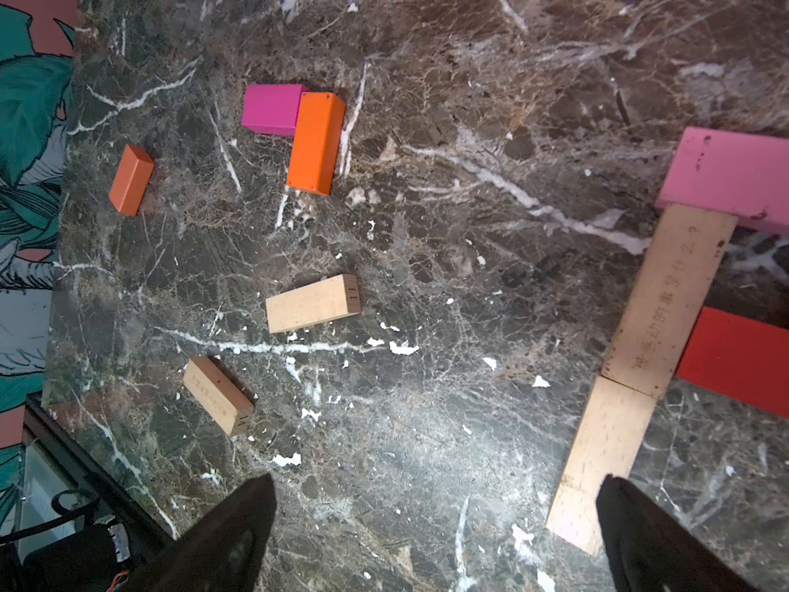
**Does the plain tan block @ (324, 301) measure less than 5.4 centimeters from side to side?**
Yes

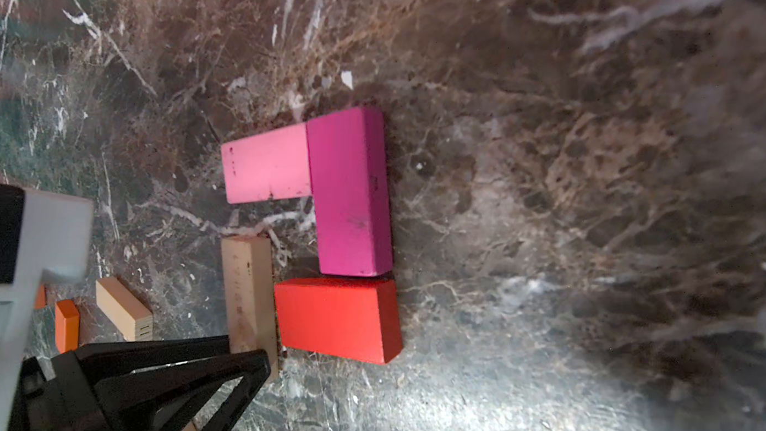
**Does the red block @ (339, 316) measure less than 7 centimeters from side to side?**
Yes

